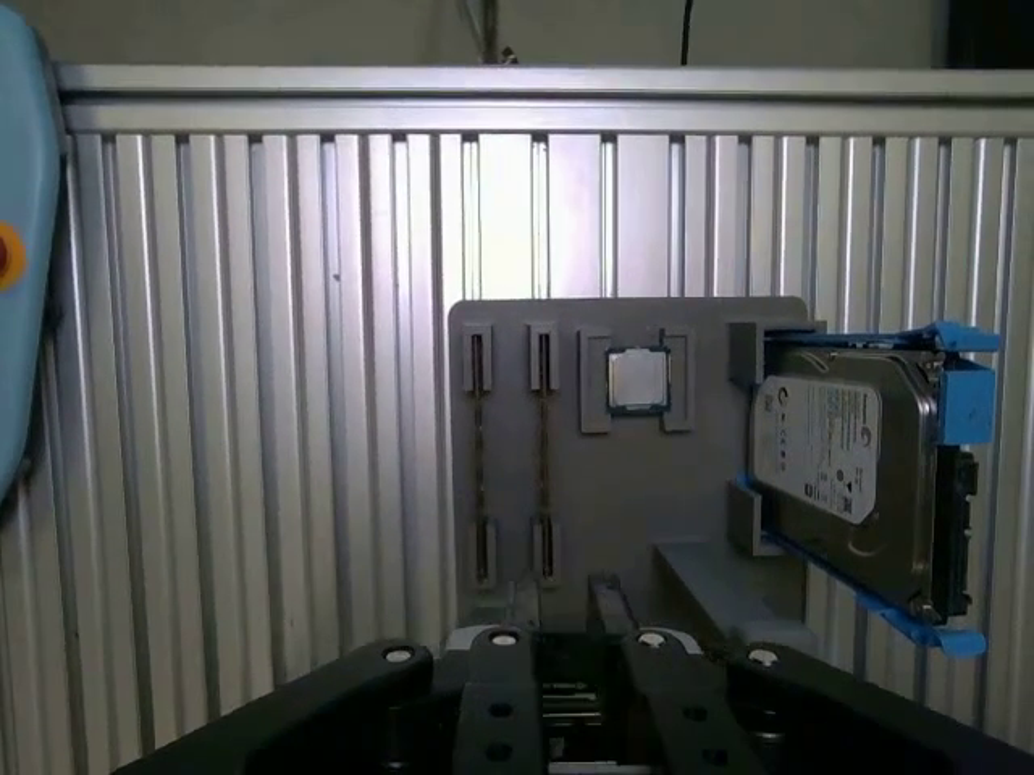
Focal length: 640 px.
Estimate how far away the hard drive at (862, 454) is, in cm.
26.8
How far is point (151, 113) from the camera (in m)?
0.35
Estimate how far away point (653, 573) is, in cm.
37.6
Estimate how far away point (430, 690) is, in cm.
9.9
